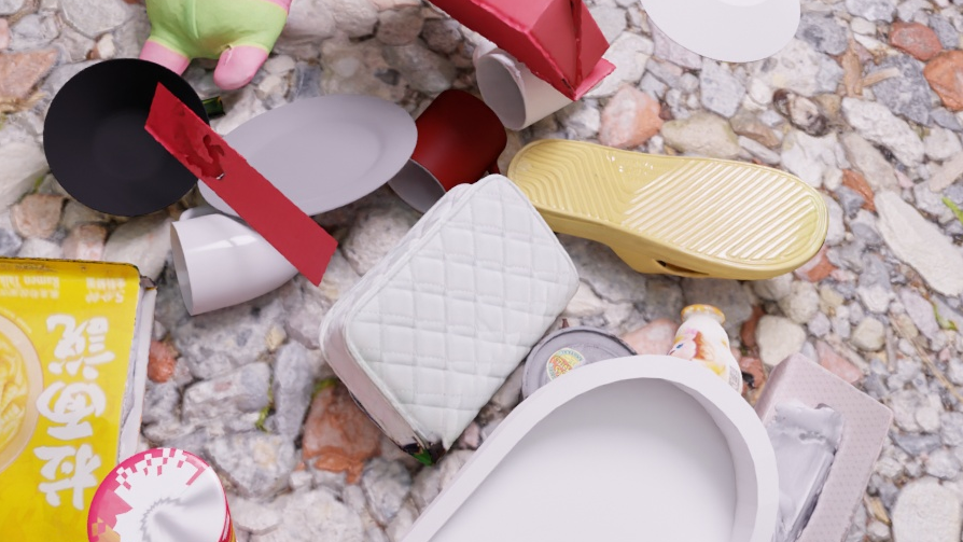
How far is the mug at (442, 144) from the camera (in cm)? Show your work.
Edge pixels: (491, 109), (401, 199)
Physical size: about 10.6 cm
Size in pixels = sqrt((491 - 401)^2 + (199 - 109)^2) = 127 px
Focal length: about 990 px
Depth = focal length * physical size / size in pixels = 990 * 10.6 / 127 = 82.6 cm
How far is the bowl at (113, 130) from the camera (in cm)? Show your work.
Edge pixels: (43, 122), (208, 122)
Physical size: about 13.2 cm
Size in pixels = 208 - 43 = 165 px
Depth = focal length * physical size / size in pixels = 990 * 13.2 / 165 = 79.2 cm
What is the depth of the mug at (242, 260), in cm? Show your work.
Edge pixels: (183, 301), (298, 271)
Physical size: about 9.3 cm
Size in pixels = sqrt((298 - 183)^2 + (301 - 271)^2) = 119 px
Depth = focal length * physical size / size in pixels = 990 * 9.3 / 119 = 77.4 cm
